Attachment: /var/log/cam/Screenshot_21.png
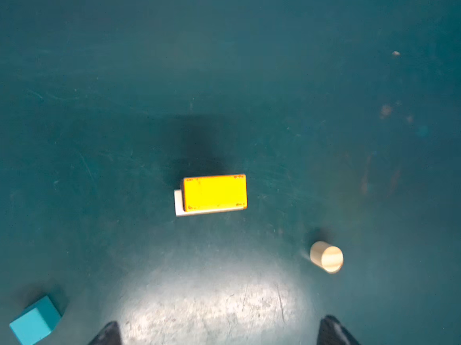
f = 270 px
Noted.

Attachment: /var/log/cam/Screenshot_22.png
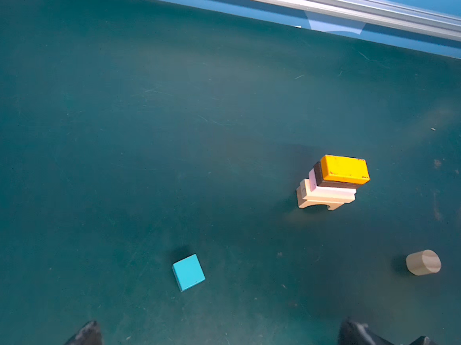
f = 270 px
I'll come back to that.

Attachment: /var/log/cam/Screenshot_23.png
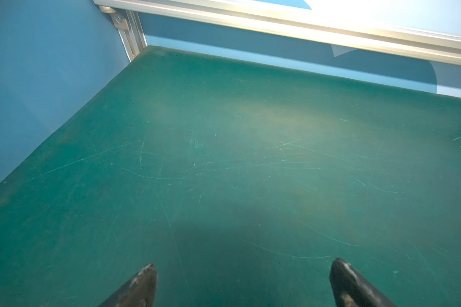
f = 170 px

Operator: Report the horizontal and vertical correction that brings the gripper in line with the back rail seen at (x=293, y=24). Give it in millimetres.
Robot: You'd go 83 mm to the right and 156 mm up.
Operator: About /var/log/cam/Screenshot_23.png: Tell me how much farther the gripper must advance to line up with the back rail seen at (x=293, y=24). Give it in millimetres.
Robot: 273 mm more.
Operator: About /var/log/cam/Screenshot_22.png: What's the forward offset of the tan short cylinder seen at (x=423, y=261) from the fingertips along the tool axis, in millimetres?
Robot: 221 mm along the approach axis.
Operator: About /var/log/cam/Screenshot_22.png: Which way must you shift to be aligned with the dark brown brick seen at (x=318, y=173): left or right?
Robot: Right, as far as I can tell.
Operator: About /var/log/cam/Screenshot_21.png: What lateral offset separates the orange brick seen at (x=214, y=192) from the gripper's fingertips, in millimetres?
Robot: Around 2 mm to the left.
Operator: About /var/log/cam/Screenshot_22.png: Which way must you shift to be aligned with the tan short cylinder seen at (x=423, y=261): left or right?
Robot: Looks like right.
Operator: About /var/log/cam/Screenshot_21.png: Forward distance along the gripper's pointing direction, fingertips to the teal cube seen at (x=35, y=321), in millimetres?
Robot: I'd say 124 mm.
